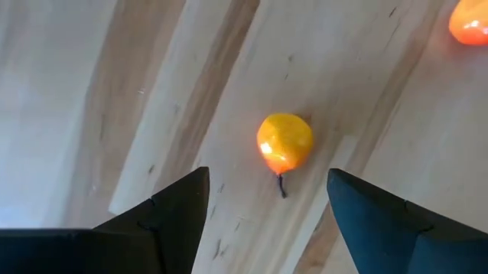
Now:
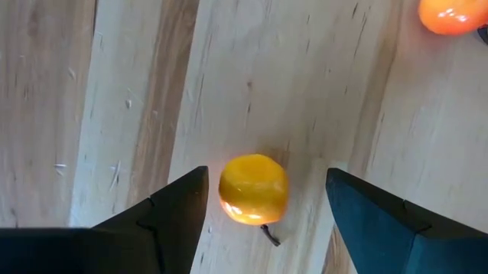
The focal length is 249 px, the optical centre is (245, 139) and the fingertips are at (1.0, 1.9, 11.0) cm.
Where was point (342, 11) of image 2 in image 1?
[380, 11]
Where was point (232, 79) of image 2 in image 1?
[277, 52]
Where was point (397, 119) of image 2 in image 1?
[411, 111]
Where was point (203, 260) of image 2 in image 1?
[224, 189]
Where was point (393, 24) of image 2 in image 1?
[425, 29]
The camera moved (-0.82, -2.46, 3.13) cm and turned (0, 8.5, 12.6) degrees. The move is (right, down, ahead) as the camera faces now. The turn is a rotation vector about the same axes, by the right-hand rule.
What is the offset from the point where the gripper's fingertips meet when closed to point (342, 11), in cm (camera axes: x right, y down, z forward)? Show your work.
In image 1: (380, 11)
Lens distortion: small
With the camera's turn undone = (380, 11) rotated by (0, -8.5, -12.6) degrees = (307, -3)
Parallax in x = 307 - 342 = -35 px
Pixels from centre = 307 - 245 = 62 px
Depth = (focal length * move right - pixels from centre * move ahead) / parallax = (249 * (-0.82) - 62 * 3.13) / (-35) = (-204.18 - 194.06) / (-35) = -398.24 / (-35) = 11.4 cm
Right of the camera = (x - centre x) * depth / focal length = (342 - 245) * 11.4 / 249 = 4.4 cm
Down from the camera = (y - centre y) * depth / focal length = (11 - 139) * 11.4 / 249 = -5.9 cm
From the fingertips = (right, down, depth) - fingertips = (4.4, -5.9, 11.4) - (1.0, 1.9, 11.0) = (3.4, -7.8, 0.4) cm
Between the fingers? no
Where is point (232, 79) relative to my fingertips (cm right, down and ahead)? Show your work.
In image 1: (277, 52)
Lens distortion: small
With the camera's turn undone = (277, 52) rotated by (0, -8.5, -12.6) degrees = (221, 51)
Parallax in y = 51 - 79 = -28 px
Pixels from centre = 51 - 139 = -88 px
Depth = (focal length * move down - pixels from centre * move ahead) / parallax = (249 * (-2.46) - (-88) * 3.13) / (-28) = (-612.54 - (-275.44)) / (-28) = -337.1 / (-28) = 12.0 cm
Right of the camera = (x - centre x) * depth / focal length = (232 - 245) * 12.0 / 249 = -0.6 cm
Down from the camera = (y - centre y) * depth / focal length = (79 - 139) * 12.0 / 249 = -2.9 cm
From the fingertips = (right, down, depth) - fingertips = (-0.6, -2.9, 12.0) - (1.0, 1.9, 11.0) = (-1.6, -4.8, 1.0) cm
Between the fingers? no
